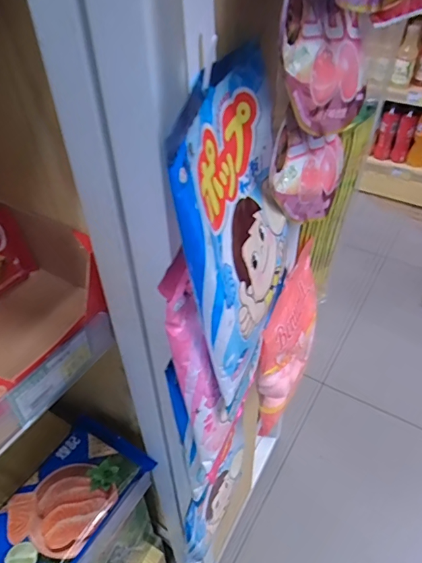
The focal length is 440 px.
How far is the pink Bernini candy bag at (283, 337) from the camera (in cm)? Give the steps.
Edge pixels: (307, 241), (268, 434)
Actual size ≈ 21.1 cm
Size in pixels = √((307 - 268)² + (434 - 241)²) = 197 px
Depth = focal length · actual size / size in pixels = 440 · 21.1 / 197 = 47.1 cm
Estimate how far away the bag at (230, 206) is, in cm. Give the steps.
Edge pixels: (253, 43), (230, 415)
Actual size ≈ 22.4 cm
Size in pixels = √((253 - 230)² + (415 - 43)²) = 373 px
Depth = focal length · actual size / size in pixels = 440 · 22.4 / 373 = 26.4 cm
